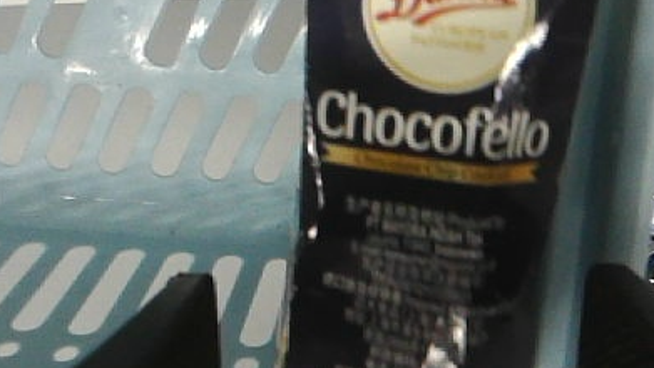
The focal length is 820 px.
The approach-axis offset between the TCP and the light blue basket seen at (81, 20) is 0.166 m.
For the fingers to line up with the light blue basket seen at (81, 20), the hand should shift 0.102 m left.
